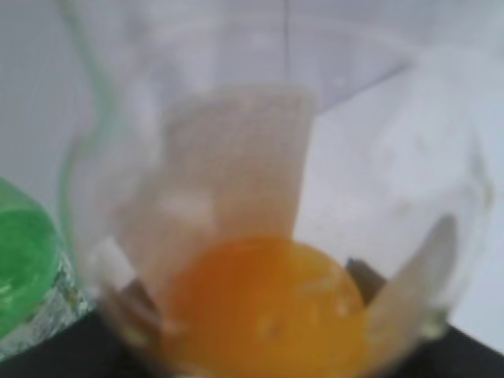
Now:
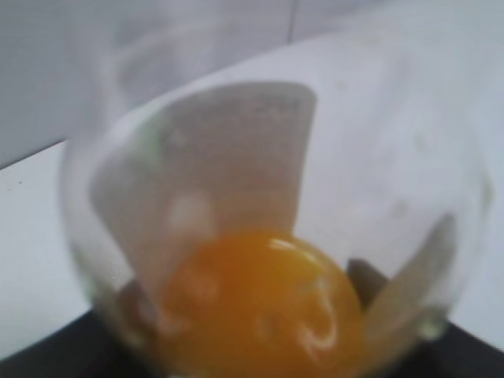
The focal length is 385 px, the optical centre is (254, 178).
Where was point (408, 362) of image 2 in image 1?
on the gripper
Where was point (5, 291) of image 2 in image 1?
hidden
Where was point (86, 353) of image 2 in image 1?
on the gripper
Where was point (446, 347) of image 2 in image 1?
on the gripper
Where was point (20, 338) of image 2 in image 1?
hidden
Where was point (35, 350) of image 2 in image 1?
on the gripper
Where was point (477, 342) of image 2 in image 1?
on the gripper
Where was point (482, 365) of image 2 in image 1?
on the gripper
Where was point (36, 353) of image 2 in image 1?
on the gripper
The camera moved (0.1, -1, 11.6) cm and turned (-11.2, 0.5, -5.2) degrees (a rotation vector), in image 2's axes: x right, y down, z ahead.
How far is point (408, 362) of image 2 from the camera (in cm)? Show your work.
In image 1: it moves with the camera, so can't triangulate
Depth by eye ≈ 7.2 cm
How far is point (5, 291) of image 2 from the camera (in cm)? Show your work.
In image 1: hidden, so can't triangulate
Depth by eye ≈ 18.5 cm
